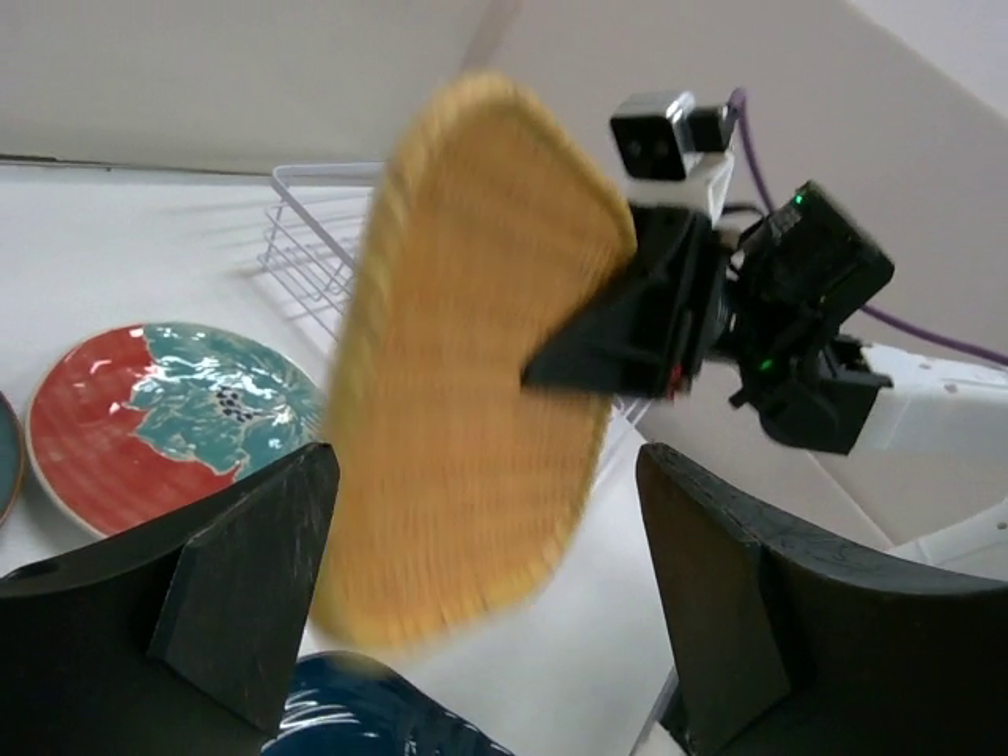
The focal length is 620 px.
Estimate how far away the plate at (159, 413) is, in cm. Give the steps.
Physical size ≈ 20.1 cm
Edges: (35, 469), (280, 356)
Size in pixels = √((280 − 35)² + (469 − 356)²) = 270 px
Distance = focal length × physical size ÷ size in pixels = 620 × 20.1 ÷ 270 = 46.2 cm
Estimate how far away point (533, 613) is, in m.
0.549
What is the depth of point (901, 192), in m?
0.676
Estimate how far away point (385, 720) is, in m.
0.381
